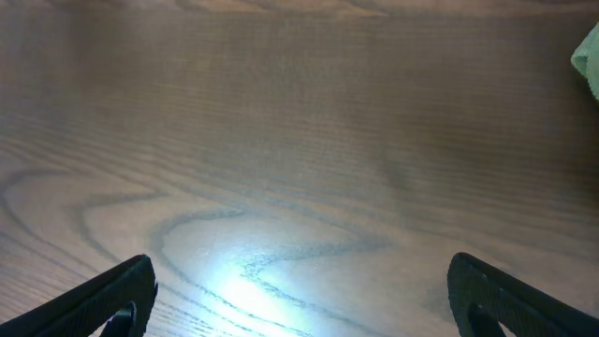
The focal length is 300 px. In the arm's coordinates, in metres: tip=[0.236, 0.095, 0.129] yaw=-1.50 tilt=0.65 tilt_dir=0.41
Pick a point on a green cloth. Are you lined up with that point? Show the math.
Green cloth: pixel (581, 62)
Going straight down, the gripper lands at: (343, 245)
Gap right in the picture ≈ 0.164 m
Gap up in the picture ≈ 0.126 m
Picture right, in the arm's axes = (cos(yaw), sin(yaw)) = (cos(-1.50), sin(-1.50)) = (0.071, -0.997)
Picture up, in the arm's axes = (-sin(yaw), cos(yaw)) = (0.997, 0.071)
Move = gap right · picture right + gap up · picture up = 0.164 · (0.071, -0.997) + 0.126 · (0.997, 0.071) = (0.137, -0.155) m
Target = tip + move = (0.236, 0.095) + (0.137, -0.155) = (0.373, -0.060) m
Distance to move = √(0.137² + (-0.155)²) = 0.207 m
Lined up (within 0.02 m)? 0.207 ≥ 0.02, so no
